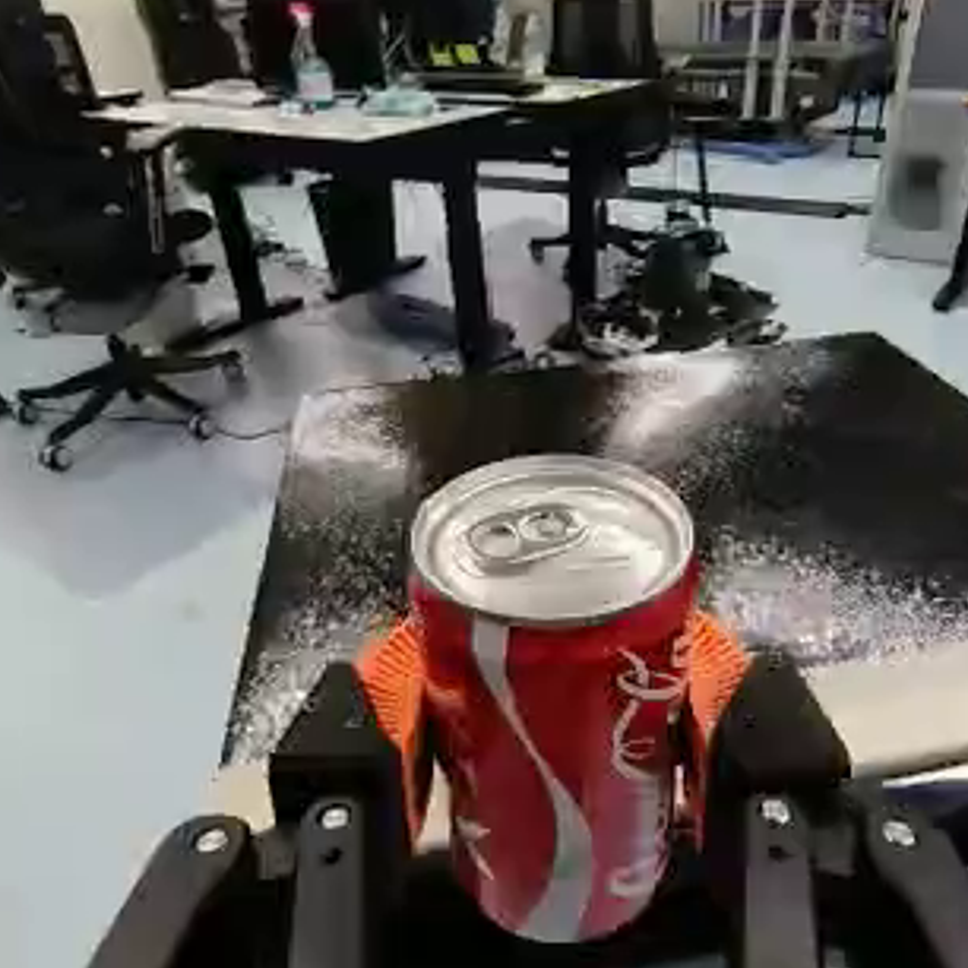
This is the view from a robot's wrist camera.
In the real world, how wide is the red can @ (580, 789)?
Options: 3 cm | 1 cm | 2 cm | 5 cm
5 cm

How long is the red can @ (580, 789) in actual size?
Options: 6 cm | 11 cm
11 cm

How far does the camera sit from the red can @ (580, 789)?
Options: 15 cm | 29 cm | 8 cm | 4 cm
15 cm

